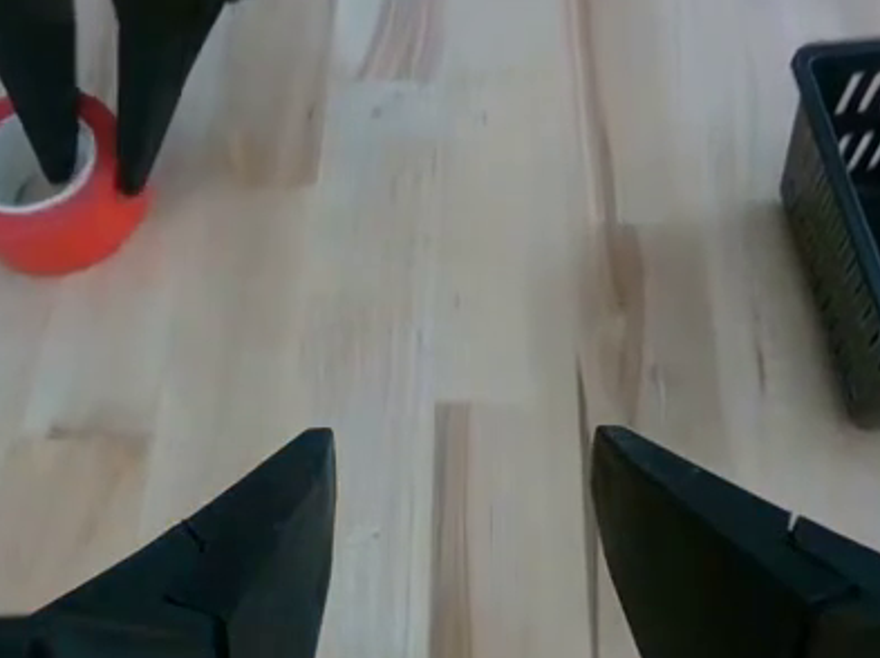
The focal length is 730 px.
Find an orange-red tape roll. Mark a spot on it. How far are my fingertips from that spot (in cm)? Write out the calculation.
Where the fingertips would meet: at (484, 467), depth ≈ 10.9 cm
Orange-red tape roll: at (50, 236), depth ≈ 23.8 cm
Forward = object depth − fingertip depth = 23.8 − 10.9 = 12.9 cm
Right of the fingertips ≈ -12.9 cm
Down from the fingertips ≈ -5.4 cm
Distance = √(forward² + right² + down²) = √(12.9² + (-12.9)² + (-5.4)²) = 19.0 cm
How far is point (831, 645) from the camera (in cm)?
5.6
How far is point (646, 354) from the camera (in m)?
0.23
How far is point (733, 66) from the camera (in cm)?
27.0
